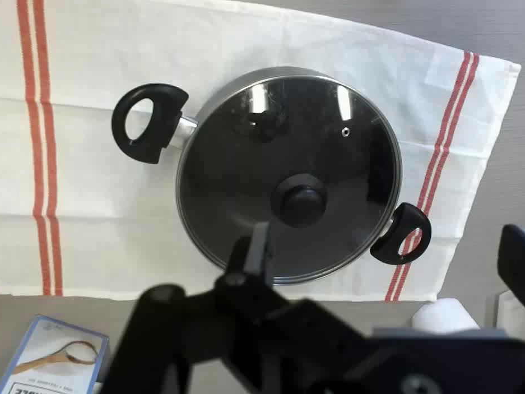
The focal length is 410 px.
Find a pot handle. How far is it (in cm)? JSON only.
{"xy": [168, 97], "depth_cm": 39.8}
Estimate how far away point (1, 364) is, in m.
0.592
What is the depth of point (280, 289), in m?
0.624
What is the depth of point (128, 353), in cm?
8.8
